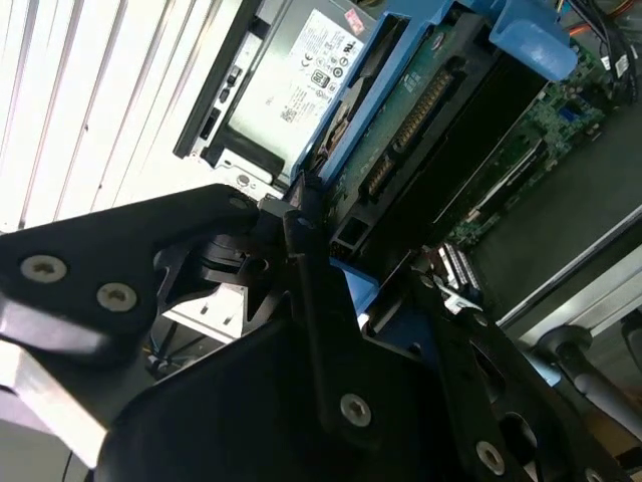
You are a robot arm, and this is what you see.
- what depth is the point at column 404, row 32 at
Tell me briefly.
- Estimated at 0.131 metres.
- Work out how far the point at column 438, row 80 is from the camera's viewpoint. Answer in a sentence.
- It's roughly 0.103 metres from the lens.
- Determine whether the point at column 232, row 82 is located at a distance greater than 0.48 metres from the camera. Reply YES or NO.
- NO.
